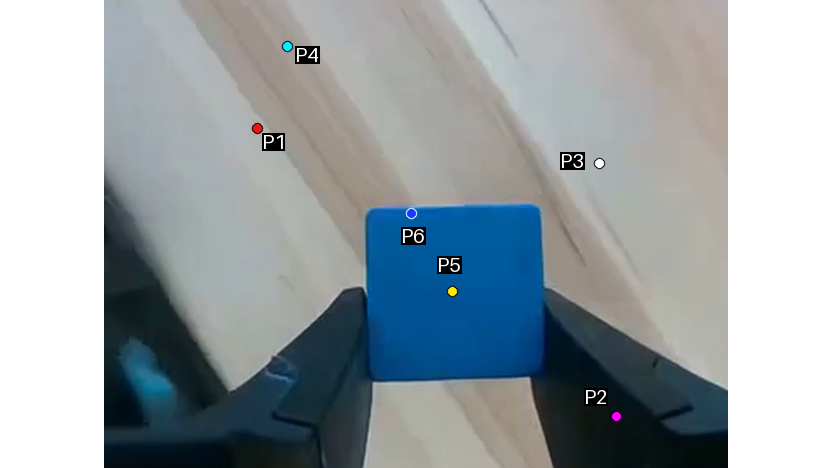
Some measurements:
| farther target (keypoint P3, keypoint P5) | keypoint P3 |
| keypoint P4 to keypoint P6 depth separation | 8.7cm |
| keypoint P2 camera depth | 7.1cm |
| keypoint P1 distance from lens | 19.0cm |
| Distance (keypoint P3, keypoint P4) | 11.2cm |
